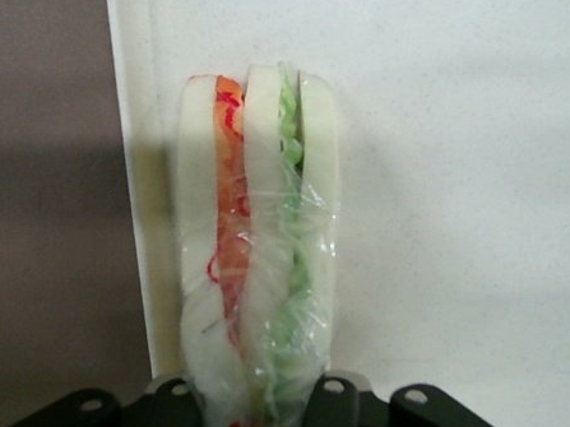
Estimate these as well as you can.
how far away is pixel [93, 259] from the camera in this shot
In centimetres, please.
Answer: around 20.7 cm
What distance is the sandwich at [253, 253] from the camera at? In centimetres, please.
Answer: around 13.1 cm
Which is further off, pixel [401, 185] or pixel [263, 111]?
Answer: pixel [401, 185]
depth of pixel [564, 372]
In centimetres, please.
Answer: around 20.9 cm
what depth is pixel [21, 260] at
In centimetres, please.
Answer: around 20.9 cm
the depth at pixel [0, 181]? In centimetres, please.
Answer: around 20.0 cm
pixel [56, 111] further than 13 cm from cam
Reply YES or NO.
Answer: YES
